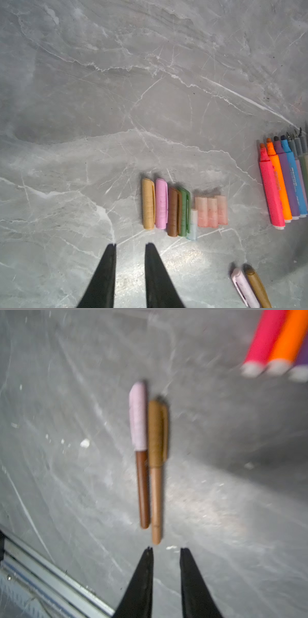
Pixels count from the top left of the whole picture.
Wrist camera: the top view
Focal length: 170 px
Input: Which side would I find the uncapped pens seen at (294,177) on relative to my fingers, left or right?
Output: With respect to the fingers, the uncapped pens seen at (294,177) is located on the right.
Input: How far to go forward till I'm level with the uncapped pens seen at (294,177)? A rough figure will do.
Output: To be level with the uncapped pens seen at (294,177), the gripper must still advance 16 cm.
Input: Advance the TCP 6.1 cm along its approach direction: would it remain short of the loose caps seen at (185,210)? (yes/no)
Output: yes
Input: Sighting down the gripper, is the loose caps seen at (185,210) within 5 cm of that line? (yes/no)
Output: no
